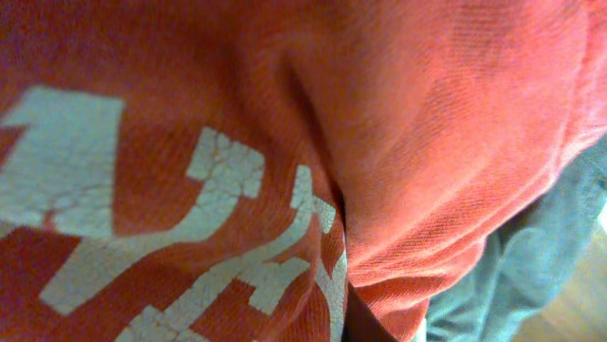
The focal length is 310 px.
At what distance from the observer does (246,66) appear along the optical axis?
6.4 centimetres

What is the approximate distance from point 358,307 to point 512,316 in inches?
7.03

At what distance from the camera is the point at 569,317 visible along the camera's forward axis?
37.3 centimetres

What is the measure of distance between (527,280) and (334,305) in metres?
0.177

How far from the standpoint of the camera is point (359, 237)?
0.094 meters

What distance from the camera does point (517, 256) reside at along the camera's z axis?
18.3 cm

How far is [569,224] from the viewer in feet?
0.580

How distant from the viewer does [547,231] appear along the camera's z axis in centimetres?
17.8

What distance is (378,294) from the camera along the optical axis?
11.2cm

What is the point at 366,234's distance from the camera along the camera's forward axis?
3.68 inches

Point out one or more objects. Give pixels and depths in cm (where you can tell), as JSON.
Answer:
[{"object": "grey garment", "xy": [531, 275], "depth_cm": 18.4}, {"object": "red shirt", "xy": [428, 142]}]

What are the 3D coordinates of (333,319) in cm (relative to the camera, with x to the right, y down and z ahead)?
(0.6, 3.2, 6.6)

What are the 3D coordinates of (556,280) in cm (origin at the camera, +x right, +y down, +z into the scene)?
(15.1, 6.5, 18.3)
